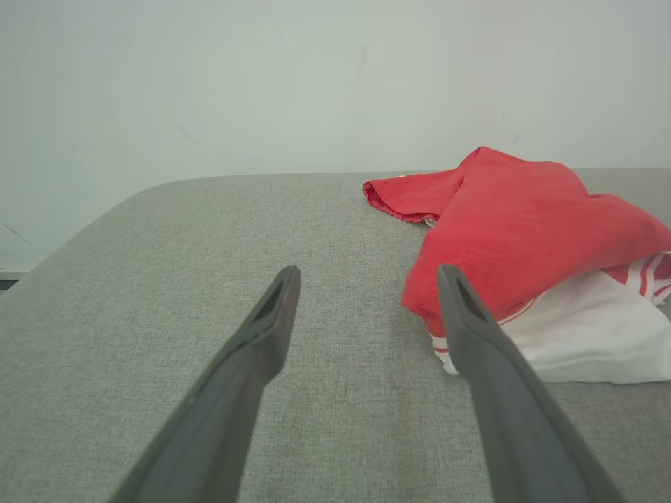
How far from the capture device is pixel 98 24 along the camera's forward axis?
549mm

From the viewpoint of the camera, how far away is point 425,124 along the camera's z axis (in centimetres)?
58.5

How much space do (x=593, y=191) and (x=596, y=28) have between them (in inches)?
12.91

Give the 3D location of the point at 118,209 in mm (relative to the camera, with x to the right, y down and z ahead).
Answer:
(-265, -51, 436)

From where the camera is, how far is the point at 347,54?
543mm

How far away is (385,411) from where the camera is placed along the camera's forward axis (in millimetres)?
178

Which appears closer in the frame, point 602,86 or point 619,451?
point 619,451

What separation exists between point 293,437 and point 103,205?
0.72 metres

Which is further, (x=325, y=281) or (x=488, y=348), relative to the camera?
(x=325, y=281)

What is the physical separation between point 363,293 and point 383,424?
0.310ft

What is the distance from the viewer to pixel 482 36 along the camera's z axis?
0.51 metres

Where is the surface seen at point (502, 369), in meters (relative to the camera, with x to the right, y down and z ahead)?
(0.036, 0.025, 0.069)

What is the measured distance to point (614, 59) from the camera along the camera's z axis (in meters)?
0.50

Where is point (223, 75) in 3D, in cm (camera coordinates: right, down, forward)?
(-18.0, -28.5, 57.3)

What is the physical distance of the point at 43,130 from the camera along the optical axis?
0.64m

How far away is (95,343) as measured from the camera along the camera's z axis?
0.774 ft

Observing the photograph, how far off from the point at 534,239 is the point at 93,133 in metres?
0.73

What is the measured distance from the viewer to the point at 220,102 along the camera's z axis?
1.953ft

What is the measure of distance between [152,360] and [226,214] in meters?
0.18

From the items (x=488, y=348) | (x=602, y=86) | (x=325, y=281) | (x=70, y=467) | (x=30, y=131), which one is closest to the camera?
(x=488, y=348)

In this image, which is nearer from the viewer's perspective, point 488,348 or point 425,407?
point 488,348

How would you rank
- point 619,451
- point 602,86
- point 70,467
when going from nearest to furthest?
1. point 619,451
2. point 70,467
3. point 602,86

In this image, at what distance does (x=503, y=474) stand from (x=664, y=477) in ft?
0.53
